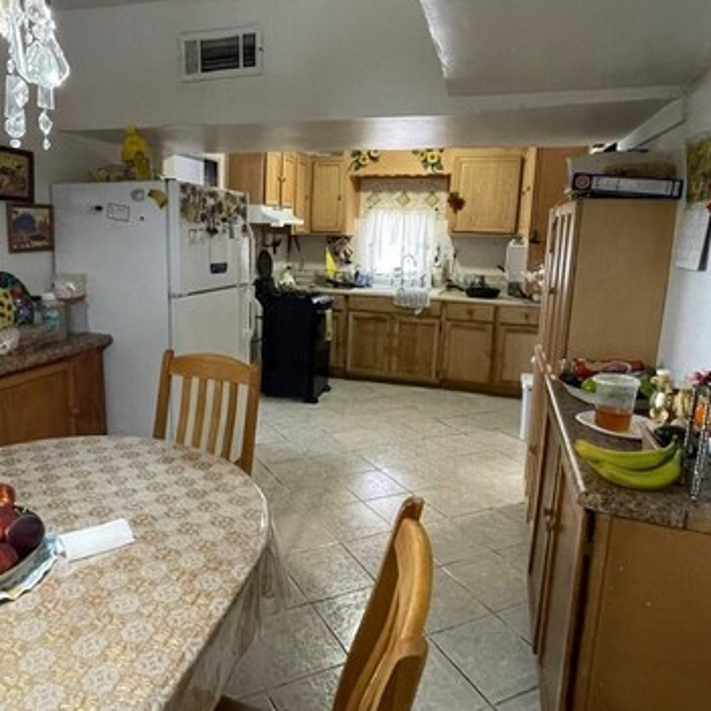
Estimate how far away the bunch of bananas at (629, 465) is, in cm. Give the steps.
Edge pixels: (577, 455), (682, 460)
True size: about 24.4 cm
Size in the image = sqrt((682 - 577)^2 + (460 - 455)^2) = 105 px
Focal length: about 530 px
Distance from the camera = focal length * true size / size in the image = 530 * 24.4 / 105 = 123.2 cm
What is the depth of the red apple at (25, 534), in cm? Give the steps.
Edge pixels: (10, 546), (41, 520)
True size: about 8.1 cm
Size in the image = sqrt((41 - 10)^2 + (546 - 520)^2) = 40 px
Distance from the camera = focal length * true size / size in the image = 530 * 8.1 / 40 = 107.3 cm
